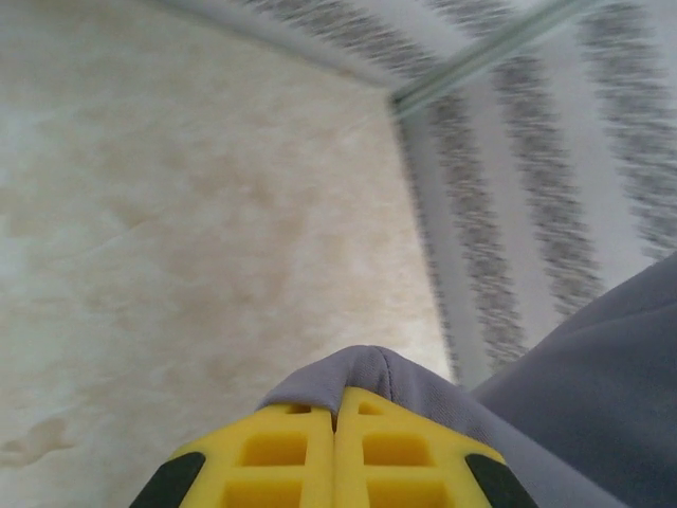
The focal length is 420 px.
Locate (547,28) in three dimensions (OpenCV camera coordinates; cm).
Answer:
(33.5, -35.6, 63.9)

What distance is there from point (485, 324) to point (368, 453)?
0.724 meters

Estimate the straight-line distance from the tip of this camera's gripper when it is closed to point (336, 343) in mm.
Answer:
454

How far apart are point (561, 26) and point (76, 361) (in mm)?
768

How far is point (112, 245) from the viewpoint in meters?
0.373

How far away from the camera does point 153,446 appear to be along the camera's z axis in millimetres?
358

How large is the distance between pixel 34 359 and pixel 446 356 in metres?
0.591

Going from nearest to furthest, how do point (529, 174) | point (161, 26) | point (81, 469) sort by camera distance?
1. point (81, 469)
2. point (161, 26)
3. point (529, 174)

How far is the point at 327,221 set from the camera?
0.580 m

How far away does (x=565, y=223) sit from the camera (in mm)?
642

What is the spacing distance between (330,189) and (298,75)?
0.577 ft

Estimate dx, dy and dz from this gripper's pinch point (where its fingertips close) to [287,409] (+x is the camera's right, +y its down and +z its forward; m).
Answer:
(-0.009, -0.005, -0.014)

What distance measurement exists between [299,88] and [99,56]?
0.274m

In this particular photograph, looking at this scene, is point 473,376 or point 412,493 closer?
point 412,493

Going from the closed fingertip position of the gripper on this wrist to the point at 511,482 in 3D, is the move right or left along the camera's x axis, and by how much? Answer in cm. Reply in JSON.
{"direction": "right", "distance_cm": 2.4}

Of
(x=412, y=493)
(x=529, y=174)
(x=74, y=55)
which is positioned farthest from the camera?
(x=529, y=174)

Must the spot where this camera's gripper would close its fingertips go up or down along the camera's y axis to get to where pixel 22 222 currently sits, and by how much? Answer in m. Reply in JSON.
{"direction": "up", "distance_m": 0.062}

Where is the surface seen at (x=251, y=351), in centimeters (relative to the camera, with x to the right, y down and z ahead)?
(-8.6, 10.2, 44.8)

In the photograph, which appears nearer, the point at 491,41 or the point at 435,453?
the point at 435,453

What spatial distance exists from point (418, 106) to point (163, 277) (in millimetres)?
612

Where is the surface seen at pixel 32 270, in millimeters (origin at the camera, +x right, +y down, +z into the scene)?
(-237, 10, 326)

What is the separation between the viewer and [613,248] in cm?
59.8

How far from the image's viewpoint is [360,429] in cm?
7.1

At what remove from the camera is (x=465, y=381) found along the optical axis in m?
0.768

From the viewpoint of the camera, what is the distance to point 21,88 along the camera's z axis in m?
0.350

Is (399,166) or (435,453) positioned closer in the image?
(435,453)

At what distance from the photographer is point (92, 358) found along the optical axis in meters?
0.341
